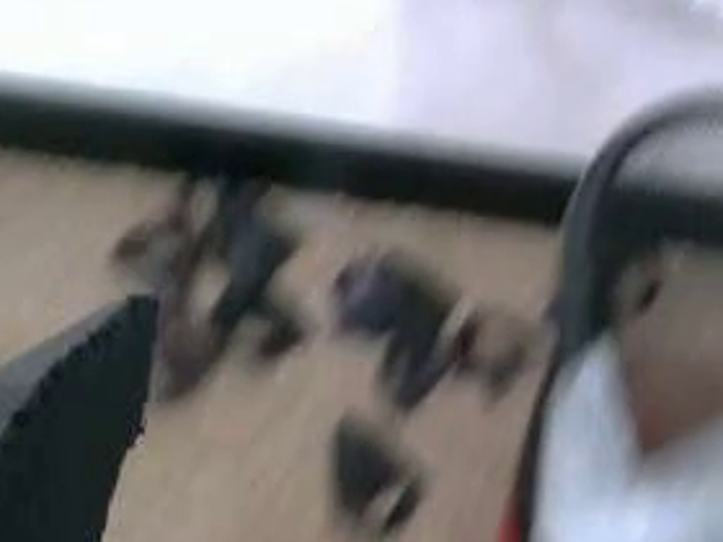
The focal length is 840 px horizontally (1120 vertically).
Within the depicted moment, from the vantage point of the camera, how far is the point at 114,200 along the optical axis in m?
0.577

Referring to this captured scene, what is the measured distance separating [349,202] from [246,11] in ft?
0.390

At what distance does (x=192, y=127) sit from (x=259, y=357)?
13.6cm

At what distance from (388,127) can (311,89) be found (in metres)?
0.057

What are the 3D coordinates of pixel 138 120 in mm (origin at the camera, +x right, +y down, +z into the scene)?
(-151, -77, 587)

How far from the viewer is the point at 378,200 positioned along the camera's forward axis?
0.597 meters

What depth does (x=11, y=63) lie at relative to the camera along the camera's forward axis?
0.567 metres

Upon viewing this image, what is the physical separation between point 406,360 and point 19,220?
0.875 ft

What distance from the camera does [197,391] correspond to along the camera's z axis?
528 millimetres

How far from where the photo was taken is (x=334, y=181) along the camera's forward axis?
594mm

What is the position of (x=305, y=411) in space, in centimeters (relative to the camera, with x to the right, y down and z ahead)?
(-3.3, 6.7, 52.9)

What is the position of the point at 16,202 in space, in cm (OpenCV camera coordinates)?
(-22.8, -3.3, 57.4)

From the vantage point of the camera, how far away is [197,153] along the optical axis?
0.589 metres

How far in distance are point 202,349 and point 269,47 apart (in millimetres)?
155

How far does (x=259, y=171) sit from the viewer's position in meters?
0.592

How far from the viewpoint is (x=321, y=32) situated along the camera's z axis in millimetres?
559

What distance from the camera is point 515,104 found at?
566 millimetres
